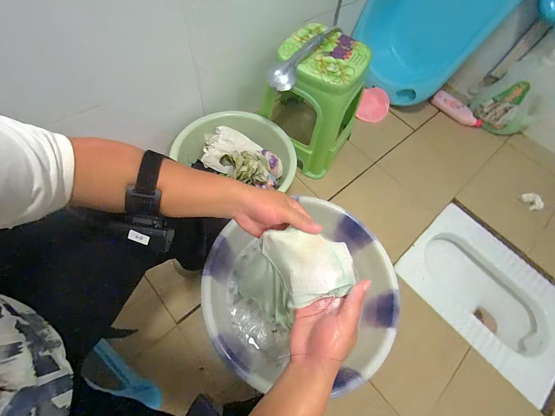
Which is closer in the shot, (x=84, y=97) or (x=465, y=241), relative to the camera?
(x=84, y=97)

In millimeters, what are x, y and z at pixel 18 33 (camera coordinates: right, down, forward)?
(-577, -389, 571)

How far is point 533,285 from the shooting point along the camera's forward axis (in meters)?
0.816

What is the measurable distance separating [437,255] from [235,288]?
2.283 ft

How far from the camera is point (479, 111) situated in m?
1.069

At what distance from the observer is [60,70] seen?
26.27 inches

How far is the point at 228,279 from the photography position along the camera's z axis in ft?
2.251

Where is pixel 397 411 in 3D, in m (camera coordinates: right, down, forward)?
(0.296, 0.505, 0.634)

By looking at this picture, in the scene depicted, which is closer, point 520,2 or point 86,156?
point 86,156

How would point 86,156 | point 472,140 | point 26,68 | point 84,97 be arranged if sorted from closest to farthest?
point 86,156, point 26,68, point 84,97, point 472,140

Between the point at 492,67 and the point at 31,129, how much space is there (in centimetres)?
145.3

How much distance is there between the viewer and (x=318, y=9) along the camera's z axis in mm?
947

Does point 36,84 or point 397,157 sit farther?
point 397,157

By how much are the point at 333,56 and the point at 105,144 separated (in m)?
0.683

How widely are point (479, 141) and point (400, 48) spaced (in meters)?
0.506

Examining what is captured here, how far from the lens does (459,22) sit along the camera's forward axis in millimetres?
949

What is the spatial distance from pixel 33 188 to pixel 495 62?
1.466m

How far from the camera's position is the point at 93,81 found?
722 mm

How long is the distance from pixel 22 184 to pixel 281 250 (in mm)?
253

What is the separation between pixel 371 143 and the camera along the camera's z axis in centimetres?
102.2

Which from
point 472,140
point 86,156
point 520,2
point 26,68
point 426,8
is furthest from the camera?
point 472,140

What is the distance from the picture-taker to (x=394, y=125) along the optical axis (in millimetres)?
1076

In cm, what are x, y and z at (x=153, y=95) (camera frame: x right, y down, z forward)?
(-39.0, -35.3, 80.7)
